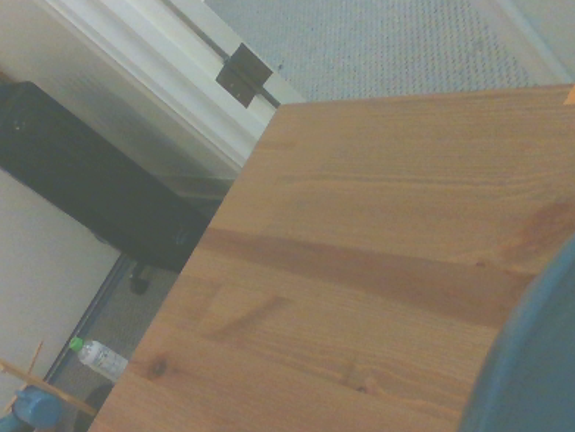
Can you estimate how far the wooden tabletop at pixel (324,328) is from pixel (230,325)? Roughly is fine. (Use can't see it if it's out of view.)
102 millimeters
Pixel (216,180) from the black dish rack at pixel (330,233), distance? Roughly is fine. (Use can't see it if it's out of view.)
can't see it
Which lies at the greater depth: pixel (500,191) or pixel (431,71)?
pixel (431,71)
